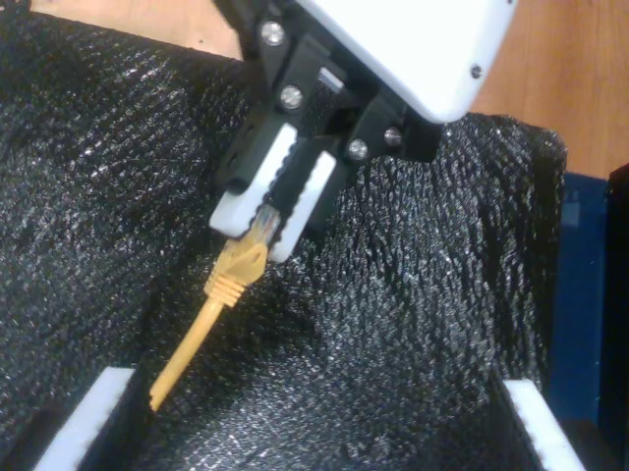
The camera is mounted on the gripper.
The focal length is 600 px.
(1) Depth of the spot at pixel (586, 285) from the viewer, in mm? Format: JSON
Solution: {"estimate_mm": 623}
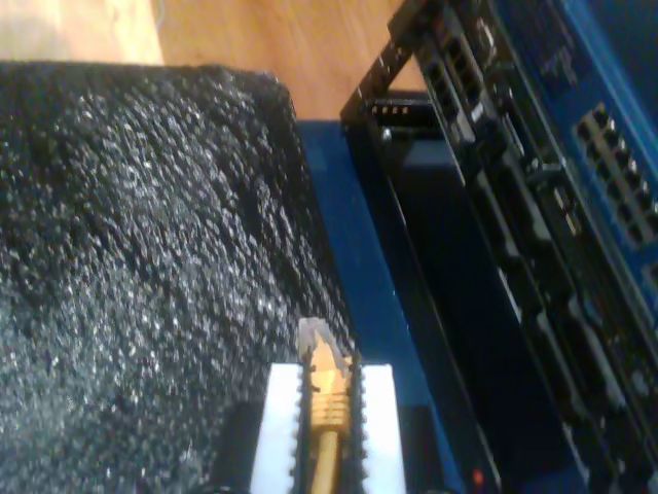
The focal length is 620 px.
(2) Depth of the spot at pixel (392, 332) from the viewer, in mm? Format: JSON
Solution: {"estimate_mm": 561}
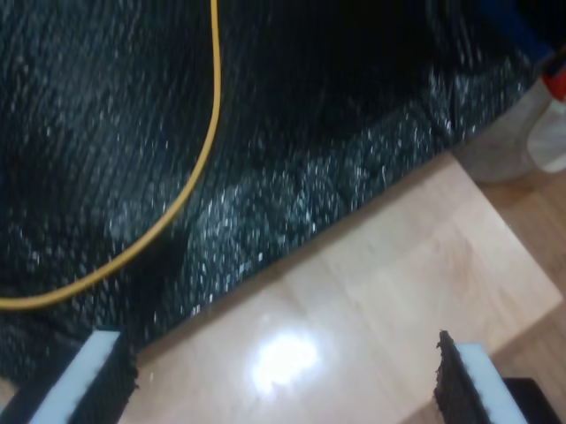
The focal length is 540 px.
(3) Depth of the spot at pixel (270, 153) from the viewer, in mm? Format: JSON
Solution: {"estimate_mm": 475}
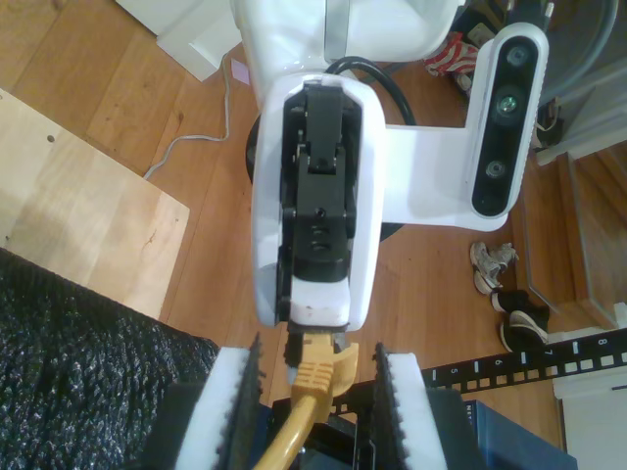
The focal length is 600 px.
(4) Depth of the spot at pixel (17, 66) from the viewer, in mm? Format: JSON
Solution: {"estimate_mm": 1694}
